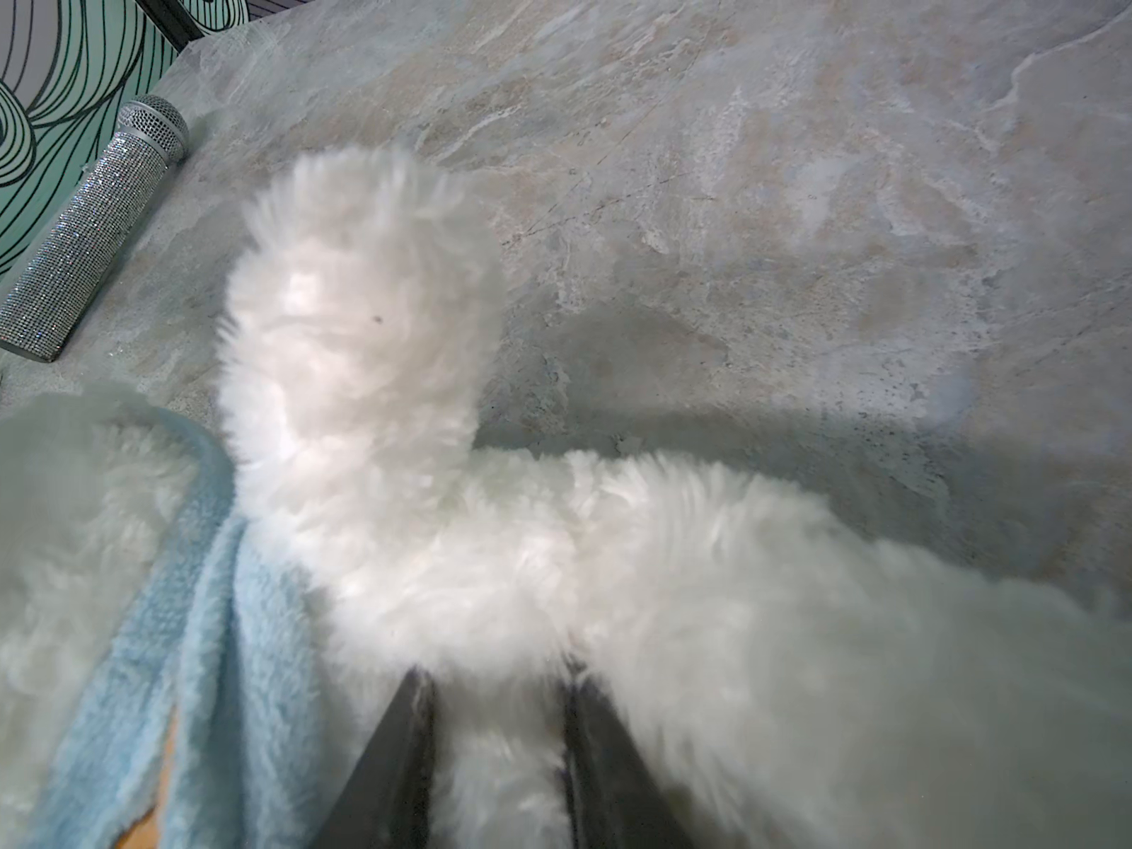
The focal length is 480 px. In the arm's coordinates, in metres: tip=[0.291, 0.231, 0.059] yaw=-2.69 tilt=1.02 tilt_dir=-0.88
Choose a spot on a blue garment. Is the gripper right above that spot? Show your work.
Blue garment: pixel (210, 652)
Going straight down, the gripper lands at: (491, 690)
Gap right in the picture: about -0.042 m
Gap up in the picture: about 0.006 m
Picture right, in the arm's axes = (cos(yaw), sin(yaw)) = (cos(-2.69), sin(-2.69)) = (-0.900, -0.436)
Picture up, in the arm's axes = (-sin(yaw), cos(yaw)) = (0.436, -0.900)
Move = gap right * picture right + gap up * picture up = -0.042 * (-0.900, -0.436) + 0.006 * (0.436, -0.900) = (0.040, 0.013) m
New position = tip + move = (0.291, 0.231) + (0.040, 0.013) = (0.331, 0.244) m
Length of the move = sqrt(0.040^2 + 0.013^2) = 0.042 m
Lined up (within 0.02 m)? 0.042 >= 0.02, so no
